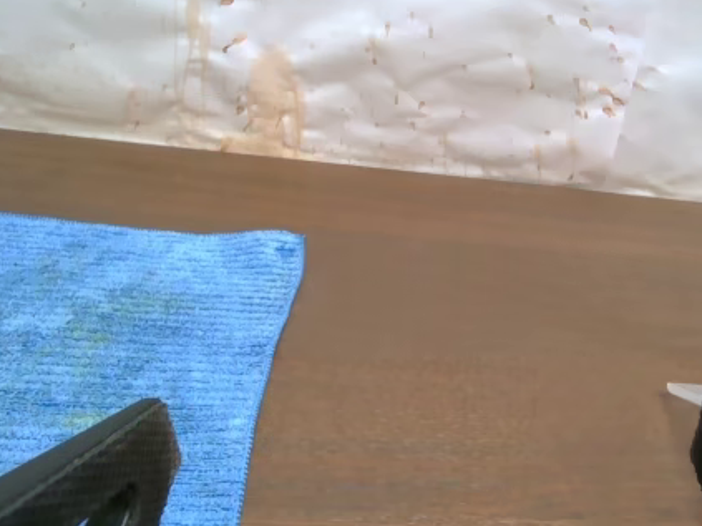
left shift needed to align gripper with the cloth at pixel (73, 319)?
Yes.

From the tips of the fingers, how far forward along the approach axis is the cloth? (in mm)
195 mm.

